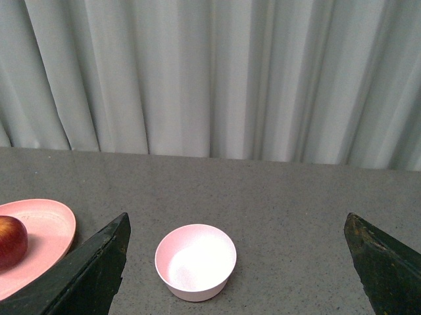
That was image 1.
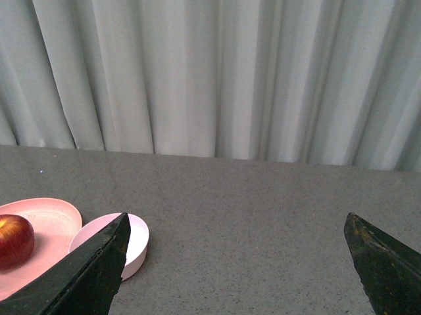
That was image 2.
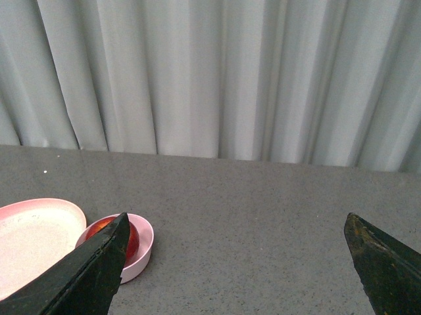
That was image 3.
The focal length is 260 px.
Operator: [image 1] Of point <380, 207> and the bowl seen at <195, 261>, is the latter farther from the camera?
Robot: no
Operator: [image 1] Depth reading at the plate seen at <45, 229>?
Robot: 47.7 centimetres
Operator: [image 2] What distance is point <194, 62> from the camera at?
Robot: 58.7 centimetres
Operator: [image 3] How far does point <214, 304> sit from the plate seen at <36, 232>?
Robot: 34.8 centimetres
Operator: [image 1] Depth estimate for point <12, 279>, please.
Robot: 39.1 centimetres
